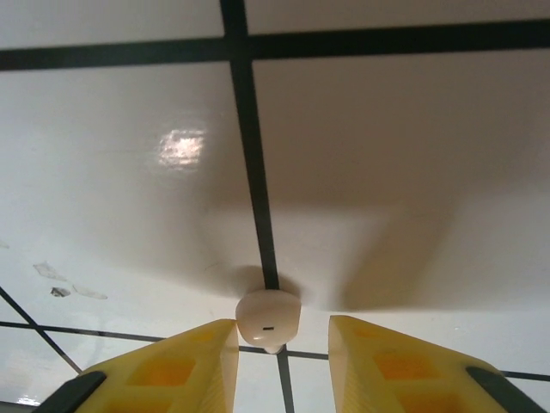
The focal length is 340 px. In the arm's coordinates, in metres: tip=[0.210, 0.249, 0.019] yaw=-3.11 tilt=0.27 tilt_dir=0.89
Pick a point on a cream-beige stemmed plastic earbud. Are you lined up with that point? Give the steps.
Cream-beige stemmed plastic earbud: pixel (268, 317)
Where the gripper would land: (282, 335)
Error right in the picture ≈ -0.004 m
Error up in the picture ≈ 0.007 m
Picture right, in the arm's axes = (cos(yaw), sin(yaw)) = (cos(-3.11), sin(-3.11)) = (-1.000, -0.032)
Picture up, in the arm's axes = (-sin(yaw), cos(yaw)) = (0.032, -1.000)
Move = error right × picture right + error up × picture up = -0.004 × (-1.000, -0.032) + 0.007 × (0.032, -1.000) = (0.004, -0.007) m
New position = tip + move = (0.210, 0.249) + (0.004, -0.007) = (0.214, 0.242) m
Distance to move = √(0.004² + (-0.007)²) = 0.008 m
Lined up (within 0.02 m)? 0.008 < 0.02, so yes
